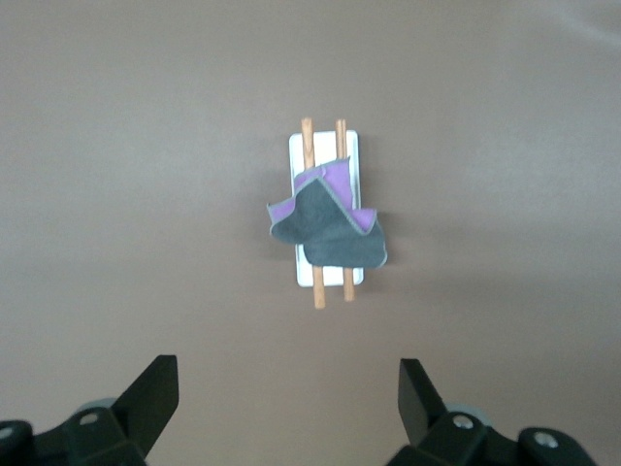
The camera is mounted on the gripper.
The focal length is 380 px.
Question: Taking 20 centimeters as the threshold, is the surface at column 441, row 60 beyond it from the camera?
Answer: Yep.

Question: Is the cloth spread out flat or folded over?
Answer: Folded over

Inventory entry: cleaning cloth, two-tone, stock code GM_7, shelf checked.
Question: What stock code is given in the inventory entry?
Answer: The stock code is GM_7.

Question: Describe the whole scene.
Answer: A plain greyish-beige surface fills the view, with a small group of items on it. A two-tone cloth is draped across a pair of light wooden sticks and a white rectangular object with rounded corners. Two black gripper fingers reach in from the lower left and lower right.

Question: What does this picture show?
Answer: A grey and purple cloth lies over two wooden sticks and a white rectangular object on a plain surface, with two dark gripper fingers at the bottom edge.

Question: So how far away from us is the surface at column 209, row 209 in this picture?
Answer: About 61.3 centimeters.

